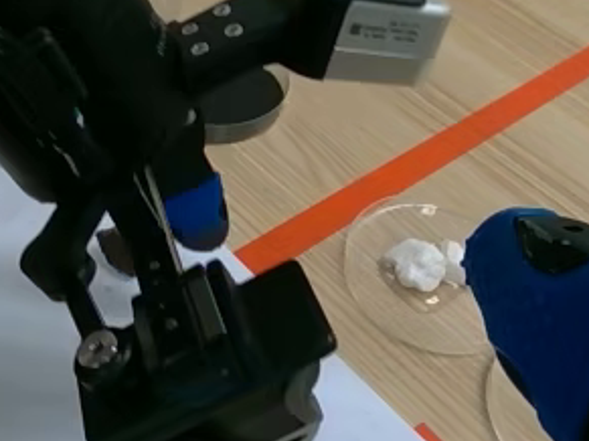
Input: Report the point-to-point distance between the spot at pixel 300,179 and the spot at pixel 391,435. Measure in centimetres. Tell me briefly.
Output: Just about 15.0 centimeters.
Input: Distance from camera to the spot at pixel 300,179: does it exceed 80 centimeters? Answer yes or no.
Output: no
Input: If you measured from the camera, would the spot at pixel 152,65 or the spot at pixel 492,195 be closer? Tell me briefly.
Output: It's the spot at pixel 152,65.
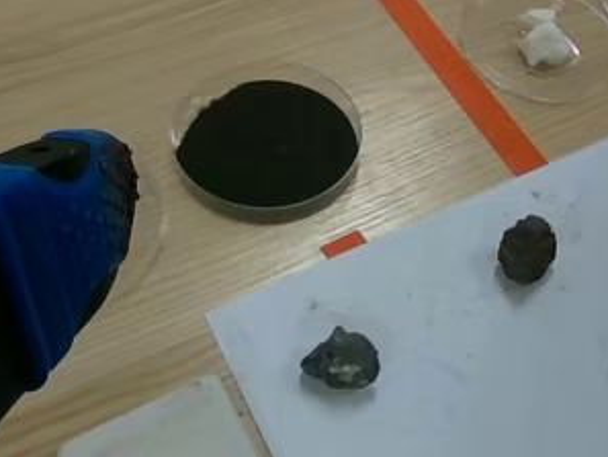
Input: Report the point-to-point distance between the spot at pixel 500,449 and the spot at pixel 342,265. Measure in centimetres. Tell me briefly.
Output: Just about 10.0 centimeters.
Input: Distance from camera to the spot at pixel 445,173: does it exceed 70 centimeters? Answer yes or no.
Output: no
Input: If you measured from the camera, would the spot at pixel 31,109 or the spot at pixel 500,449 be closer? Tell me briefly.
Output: It's the spot at pixel 500,449.
